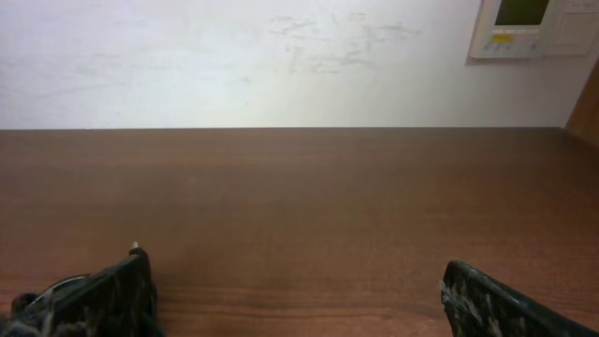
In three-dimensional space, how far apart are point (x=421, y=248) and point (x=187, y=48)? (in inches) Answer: 19.7 inches.
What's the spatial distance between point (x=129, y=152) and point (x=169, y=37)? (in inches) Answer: 8.5 inches.
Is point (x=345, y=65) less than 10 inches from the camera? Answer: No.
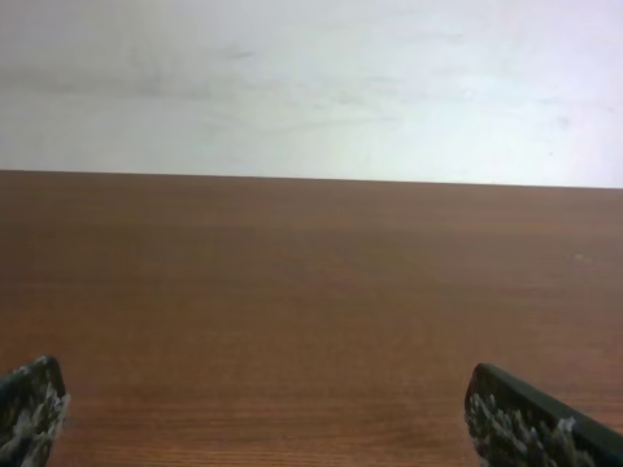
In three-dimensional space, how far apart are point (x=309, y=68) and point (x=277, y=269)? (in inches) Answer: 11.0 inches.
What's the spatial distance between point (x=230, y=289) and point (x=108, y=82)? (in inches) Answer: 13.7 inches.
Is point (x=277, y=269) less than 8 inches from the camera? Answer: No.
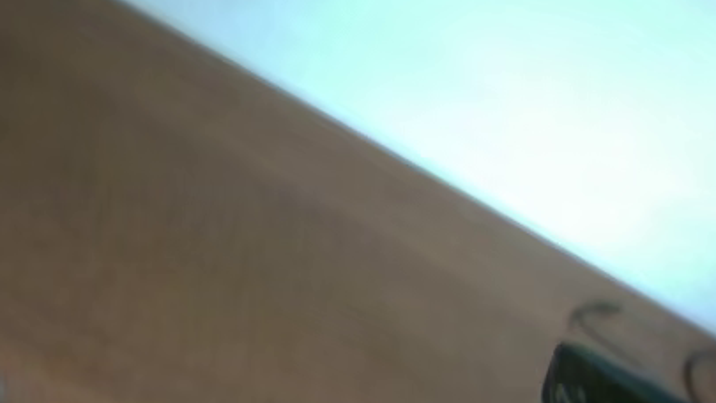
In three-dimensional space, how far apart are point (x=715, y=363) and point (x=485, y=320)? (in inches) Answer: 15.5 inches.
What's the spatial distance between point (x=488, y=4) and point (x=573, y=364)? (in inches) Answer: 22.0 inches.
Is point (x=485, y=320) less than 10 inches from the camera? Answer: No.
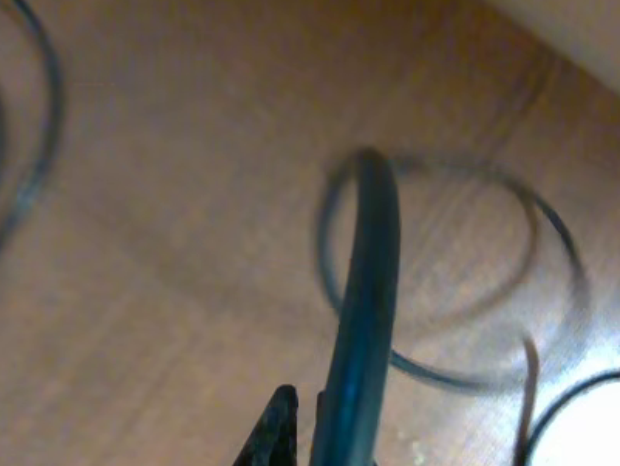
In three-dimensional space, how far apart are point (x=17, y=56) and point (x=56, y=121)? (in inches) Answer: 2.0 inches.
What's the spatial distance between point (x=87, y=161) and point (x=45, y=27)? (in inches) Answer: 3.8 inches.
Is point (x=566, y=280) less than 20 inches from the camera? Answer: Yes.
